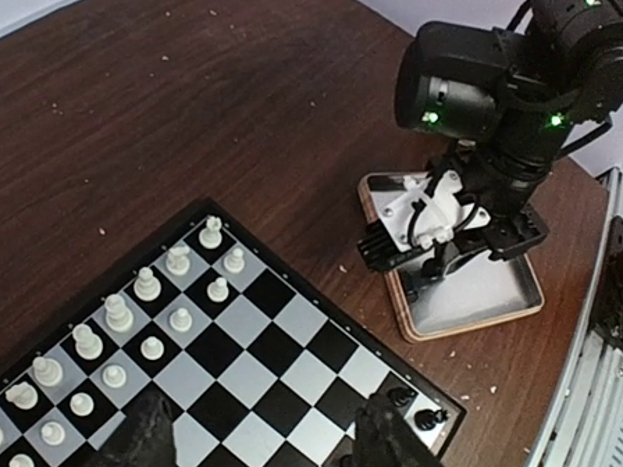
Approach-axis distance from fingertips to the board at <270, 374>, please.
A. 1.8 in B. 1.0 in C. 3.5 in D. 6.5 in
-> D
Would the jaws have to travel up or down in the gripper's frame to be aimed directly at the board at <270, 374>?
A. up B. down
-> B
